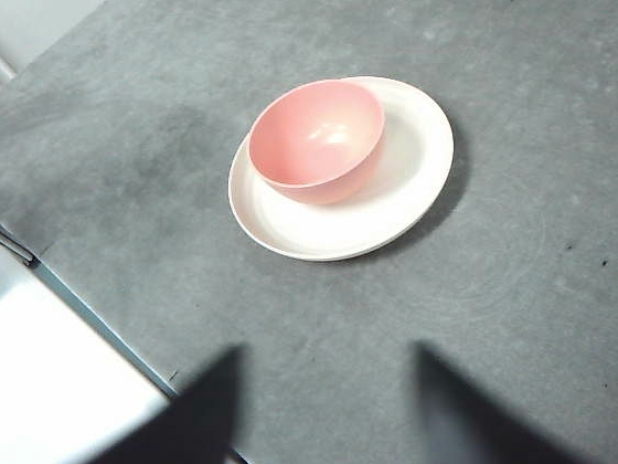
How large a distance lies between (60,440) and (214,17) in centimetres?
51.5

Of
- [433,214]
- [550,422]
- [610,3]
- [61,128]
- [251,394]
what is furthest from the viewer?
[61,128]

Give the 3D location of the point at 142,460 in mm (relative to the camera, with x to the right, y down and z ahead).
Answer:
(-24, 34, 74)

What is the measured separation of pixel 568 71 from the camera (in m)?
0.438

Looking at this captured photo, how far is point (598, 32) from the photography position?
0.452m

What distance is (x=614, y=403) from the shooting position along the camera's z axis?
0.962ft

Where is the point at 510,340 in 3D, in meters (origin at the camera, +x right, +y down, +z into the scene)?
(0.135, 0.073, 0.329)

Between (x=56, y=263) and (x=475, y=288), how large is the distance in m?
0.389

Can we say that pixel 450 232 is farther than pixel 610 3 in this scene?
No

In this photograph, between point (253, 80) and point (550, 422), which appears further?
point (253, 80)

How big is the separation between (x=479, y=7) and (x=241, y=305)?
0.391 meters

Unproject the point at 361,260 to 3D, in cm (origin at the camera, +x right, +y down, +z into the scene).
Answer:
(4.2, 2.3, 39.7)

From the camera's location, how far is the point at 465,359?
0.331 metres

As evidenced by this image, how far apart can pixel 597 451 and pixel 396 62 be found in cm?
38.5

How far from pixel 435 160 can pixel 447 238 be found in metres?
0.071

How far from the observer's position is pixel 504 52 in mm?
473

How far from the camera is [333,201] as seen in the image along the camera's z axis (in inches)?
16.04

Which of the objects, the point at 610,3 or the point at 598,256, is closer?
the point at 598,256

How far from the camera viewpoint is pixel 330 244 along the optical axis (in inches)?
15.82

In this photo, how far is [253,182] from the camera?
18.00 inches

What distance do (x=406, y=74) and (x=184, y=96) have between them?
0.253 meters

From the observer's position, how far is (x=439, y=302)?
0.358 m

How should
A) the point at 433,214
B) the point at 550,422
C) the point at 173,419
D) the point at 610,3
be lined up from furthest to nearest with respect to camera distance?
the point at 610,3
the point at 433,214
the point at 550,422
the point at 173,419
